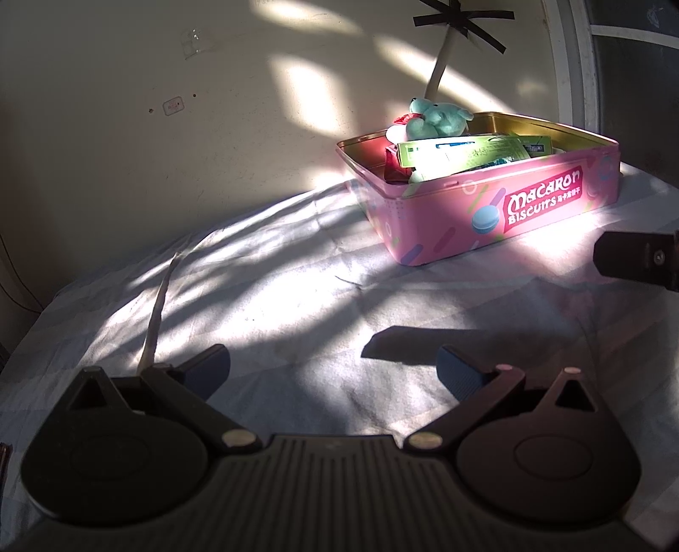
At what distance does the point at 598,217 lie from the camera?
237 millimetres

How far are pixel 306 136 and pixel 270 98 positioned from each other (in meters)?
0.085

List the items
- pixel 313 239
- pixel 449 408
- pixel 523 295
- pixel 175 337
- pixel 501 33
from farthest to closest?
pixel 501 33, pixel 313 239, pixel 175 337, pixel 523 295, pixel 449 408

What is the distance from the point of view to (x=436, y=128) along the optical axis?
370 millimetres

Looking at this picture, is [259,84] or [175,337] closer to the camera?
[175,337]

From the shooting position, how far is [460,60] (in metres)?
0.427

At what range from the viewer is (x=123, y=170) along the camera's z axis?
430mm

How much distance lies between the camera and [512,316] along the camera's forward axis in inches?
7.28

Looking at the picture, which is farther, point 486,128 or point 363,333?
point 486,128

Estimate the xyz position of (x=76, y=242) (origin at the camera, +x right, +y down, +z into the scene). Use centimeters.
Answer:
(-49.4, -6.0, 46.8)

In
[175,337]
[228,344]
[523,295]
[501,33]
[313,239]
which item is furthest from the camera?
[501,33]

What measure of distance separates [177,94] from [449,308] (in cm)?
47.3

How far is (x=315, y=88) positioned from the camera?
43.0 cm

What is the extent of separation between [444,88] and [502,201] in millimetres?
347

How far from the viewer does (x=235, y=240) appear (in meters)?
0.409

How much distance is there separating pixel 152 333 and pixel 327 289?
18.0 cm

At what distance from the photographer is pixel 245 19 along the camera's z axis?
34.7 centimetres

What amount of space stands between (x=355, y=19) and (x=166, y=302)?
1.586 feet

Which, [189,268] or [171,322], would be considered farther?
[189,268]

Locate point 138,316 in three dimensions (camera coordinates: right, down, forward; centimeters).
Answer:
(-21.8, 4.9, 31.0)

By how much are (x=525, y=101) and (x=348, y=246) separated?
0.518 meters

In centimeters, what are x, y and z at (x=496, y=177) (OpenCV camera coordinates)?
(13.2, -7.7, 21.9)

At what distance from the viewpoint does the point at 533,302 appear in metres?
0.187
